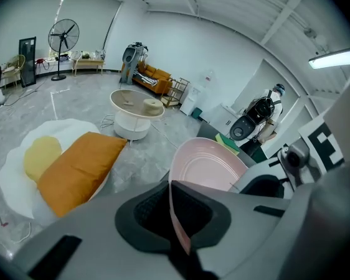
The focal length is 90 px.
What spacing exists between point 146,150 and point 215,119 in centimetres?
178.7

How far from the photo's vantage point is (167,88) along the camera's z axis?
250.2cm

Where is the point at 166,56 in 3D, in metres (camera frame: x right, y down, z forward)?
(-0.201, -2.480, 2.211)

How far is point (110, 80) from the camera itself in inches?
74.39

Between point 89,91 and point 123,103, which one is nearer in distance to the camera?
point 123,103

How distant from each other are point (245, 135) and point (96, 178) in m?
1.783

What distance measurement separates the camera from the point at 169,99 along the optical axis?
6.846 feet

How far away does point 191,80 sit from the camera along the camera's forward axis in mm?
2343

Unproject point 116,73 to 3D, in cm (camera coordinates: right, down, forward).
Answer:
(-205.4, -239.2, 249.4)

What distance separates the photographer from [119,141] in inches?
20.79

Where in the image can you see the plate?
(210,169)

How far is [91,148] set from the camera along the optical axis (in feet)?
1.358

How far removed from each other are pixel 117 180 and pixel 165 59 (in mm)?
3205

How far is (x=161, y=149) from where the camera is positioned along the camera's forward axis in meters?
1.174

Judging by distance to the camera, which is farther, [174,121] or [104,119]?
[174,121]

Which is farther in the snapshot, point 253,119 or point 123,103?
point 253,119

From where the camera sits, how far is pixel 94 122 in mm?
915

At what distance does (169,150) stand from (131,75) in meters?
2.343
